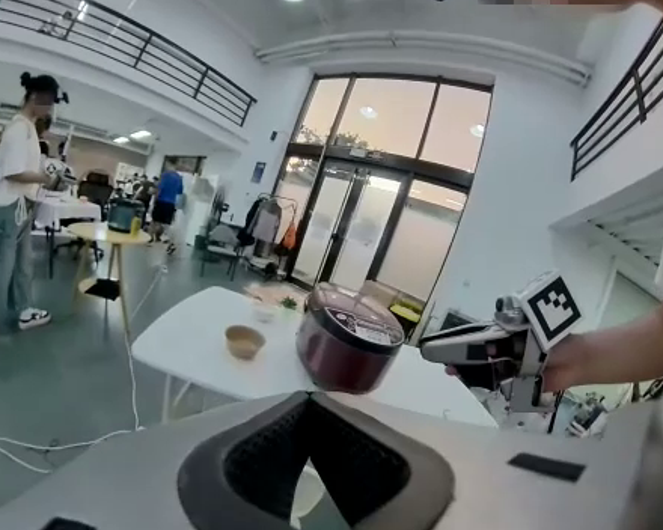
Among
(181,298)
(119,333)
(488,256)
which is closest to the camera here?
(119,333)

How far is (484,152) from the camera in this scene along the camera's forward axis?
2889 millimetres

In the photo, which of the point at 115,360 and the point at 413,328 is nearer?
the point at 115,360

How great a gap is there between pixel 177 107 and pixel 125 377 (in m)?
4.363

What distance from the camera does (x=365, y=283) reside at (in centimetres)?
340.9

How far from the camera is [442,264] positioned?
3292 mm

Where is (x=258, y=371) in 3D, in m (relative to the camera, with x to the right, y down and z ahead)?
(-0.181, 0.267, 0.515)

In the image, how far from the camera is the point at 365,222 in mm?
3811

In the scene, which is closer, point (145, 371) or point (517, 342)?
point (517, 342)

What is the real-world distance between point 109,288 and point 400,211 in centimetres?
373.9

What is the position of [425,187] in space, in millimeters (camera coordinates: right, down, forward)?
(1508, -1248, 3484)

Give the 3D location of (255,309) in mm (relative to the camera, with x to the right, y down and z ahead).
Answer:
(-287, 167, 817)

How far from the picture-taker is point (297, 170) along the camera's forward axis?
4.376 metres

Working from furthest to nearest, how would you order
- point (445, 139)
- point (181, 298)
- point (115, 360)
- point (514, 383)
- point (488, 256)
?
point (445, 139)
point (488, 256)
point (181, 298)
point (115, 360)
point (514, 383)

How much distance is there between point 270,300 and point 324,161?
109.10 inches

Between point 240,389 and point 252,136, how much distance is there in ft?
17.792

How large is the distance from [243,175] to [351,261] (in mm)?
3009

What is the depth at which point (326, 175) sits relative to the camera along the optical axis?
4.135 m

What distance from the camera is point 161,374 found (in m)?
1.093

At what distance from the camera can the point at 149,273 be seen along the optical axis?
240.9cm

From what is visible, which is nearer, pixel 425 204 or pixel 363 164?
pixel 425 204

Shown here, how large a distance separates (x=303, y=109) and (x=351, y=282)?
380.2 cm

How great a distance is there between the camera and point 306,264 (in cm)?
417.3
